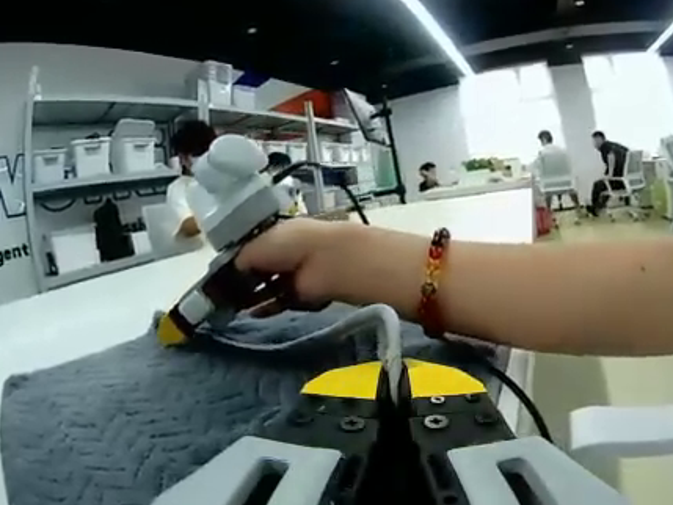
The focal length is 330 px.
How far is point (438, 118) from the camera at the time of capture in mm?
5425

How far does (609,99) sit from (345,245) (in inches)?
245.01

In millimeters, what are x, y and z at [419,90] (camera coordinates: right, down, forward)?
(1475, -2984, 5449)

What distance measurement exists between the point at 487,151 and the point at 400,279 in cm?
580.8

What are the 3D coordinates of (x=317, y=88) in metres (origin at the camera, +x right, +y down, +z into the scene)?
(-0.361, -2.540, 4.756)

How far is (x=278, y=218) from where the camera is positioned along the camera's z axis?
25.5 centimetres

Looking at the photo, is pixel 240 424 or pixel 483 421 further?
pixel 240 424

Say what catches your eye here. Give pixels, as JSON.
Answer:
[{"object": "windows", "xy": [549, 110]}]

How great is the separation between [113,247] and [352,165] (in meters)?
3.176

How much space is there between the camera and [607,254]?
0.143 m

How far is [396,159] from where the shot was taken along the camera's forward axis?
6.910 ft

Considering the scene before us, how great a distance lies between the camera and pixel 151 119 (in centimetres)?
243.2

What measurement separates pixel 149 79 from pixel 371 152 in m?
3.371

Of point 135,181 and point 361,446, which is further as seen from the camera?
point 135,181

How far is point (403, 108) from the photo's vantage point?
5703mm

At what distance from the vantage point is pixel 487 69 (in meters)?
4.737

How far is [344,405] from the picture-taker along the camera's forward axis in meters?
0.086

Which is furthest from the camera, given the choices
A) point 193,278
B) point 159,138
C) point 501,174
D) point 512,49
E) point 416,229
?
point 512,49
